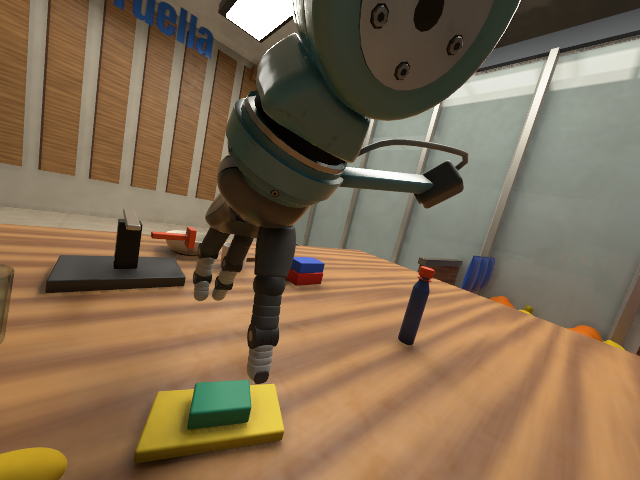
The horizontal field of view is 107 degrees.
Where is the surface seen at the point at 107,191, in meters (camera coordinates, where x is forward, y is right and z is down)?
(3.635, -3.291, -0.751)

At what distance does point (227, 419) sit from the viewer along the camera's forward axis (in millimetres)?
179

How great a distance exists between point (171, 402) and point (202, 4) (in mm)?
4861

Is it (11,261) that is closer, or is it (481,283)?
(11,261)

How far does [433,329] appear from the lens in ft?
1.56

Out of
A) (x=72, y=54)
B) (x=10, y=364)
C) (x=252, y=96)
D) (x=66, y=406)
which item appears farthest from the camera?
(x=72, y=54)

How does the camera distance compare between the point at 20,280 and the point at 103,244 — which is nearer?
the point at 20,280

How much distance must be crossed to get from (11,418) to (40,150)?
4735mm

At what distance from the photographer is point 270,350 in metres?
0.16

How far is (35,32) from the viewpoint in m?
2.86

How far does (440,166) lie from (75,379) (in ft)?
1.08

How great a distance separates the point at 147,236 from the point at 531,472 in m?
0.83

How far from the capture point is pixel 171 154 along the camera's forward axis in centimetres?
401.7

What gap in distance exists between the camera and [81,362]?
8.53 inches

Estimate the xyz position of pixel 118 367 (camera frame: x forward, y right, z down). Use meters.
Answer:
(0.221, -0.189, 0.120)

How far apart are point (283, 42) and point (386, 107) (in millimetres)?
61

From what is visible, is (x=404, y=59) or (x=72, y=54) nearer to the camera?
(x=404, y=59)

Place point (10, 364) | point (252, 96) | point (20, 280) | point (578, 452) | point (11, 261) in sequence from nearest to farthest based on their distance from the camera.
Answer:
1. point (252, 96)
2. point (10, 364)
3. point (578, 452)
4. point (20, 280)
5. point (11, 261)

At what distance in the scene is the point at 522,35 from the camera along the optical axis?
261.3 cm

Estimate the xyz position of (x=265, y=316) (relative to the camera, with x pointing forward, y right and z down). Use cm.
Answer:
(15.7, -3.6, 5.1)

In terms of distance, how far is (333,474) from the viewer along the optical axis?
6.84 inches

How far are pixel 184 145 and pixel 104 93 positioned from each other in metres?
1.12

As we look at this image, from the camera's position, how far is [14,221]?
2.61 m
